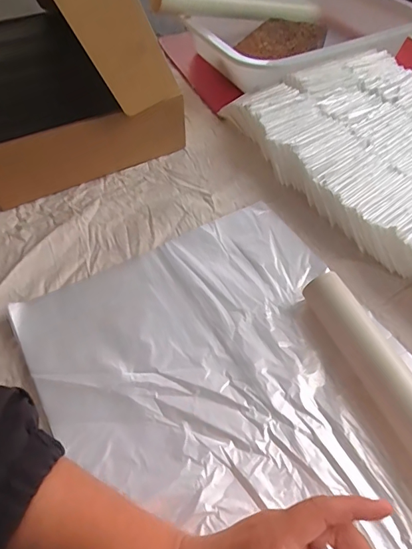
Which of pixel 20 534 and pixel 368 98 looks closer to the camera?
pixel 20 534

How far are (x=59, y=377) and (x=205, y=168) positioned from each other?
32.3 centimetres

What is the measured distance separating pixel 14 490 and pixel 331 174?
42.2 centimetres

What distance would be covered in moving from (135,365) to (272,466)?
0.465 feet

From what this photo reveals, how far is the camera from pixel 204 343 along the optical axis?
0.407 meters

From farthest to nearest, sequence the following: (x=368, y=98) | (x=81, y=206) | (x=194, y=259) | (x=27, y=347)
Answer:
(x=368, y=98) > (x=81, y=206) > (x=194, y=259) > (x=27, y=347)

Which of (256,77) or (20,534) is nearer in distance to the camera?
(20,534)

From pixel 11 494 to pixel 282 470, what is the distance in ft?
0.647

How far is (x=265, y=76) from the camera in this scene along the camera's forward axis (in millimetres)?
614

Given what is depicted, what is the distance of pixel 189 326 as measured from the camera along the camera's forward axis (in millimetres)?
418

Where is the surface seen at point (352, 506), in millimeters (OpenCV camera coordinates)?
(85, 133, 257)

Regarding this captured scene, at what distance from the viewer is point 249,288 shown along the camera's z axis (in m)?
0.442

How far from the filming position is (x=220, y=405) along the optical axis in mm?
377

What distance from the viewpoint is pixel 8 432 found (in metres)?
0.270

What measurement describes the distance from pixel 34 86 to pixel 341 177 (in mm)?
410

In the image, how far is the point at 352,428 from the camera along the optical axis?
14.42 inches

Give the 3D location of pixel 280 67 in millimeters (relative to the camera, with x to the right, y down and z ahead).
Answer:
(108, -303, 602)

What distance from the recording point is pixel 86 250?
1.586 ft

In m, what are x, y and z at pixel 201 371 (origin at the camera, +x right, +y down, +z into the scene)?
(-0.004, 0.087, 0.393)

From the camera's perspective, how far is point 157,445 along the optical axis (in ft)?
1.173

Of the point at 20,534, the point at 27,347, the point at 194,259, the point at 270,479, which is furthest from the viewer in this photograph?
the point at 194,259

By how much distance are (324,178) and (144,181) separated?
224mm
